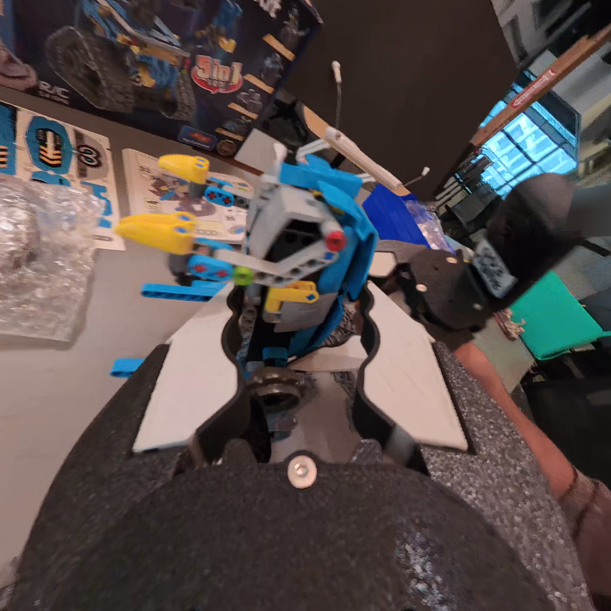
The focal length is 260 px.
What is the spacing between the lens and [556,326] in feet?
3.85

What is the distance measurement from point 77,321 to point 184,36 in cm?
31.3

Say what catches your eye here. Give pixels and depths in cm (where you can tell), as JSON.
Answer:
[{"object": "pale grey table", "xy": [49, 413], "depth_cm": 16.6}, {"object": "open instruction booklet", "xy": [155, 188], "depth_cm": 31.0}, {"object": "dark toothed wheel", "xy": [276, 385], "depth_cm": 13.7}, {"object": "dark printed toy box", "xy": [148, 59], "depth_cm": 28.0}, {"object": "crinkled clear plastic bag", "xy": [39, 264]}]

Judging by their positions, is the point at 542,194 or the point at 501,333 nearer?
the point at 542,194

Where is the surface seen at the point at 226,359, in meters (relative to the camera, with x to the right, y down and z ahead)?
(-0.025, 0.017, 0.083)

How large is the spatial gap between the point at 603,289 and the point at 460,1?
263.23 inches

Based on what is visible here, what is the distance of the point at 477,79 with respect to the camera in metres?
0.49

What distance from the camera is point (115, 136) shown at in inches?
12.35

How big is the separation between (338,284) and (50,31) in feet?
1.20

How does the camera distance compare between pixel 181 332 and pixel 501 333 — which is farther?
pixel 501 333

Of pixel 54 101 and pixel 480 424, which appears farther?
pixel 54 101

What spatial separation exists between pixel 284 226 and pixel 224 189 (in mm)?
62

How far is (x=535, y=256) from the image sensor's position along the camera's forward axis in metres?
0.14

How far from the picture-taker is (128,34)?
256 mm

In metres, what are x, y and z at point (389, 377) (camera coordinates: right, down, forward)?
(0.025, 0.022, 0.077)

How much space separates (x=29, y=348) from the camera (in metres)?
0.18

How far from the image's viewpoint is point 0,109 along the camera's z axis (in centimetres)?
24.3

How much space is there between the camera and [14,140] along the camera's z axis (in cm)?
23.8
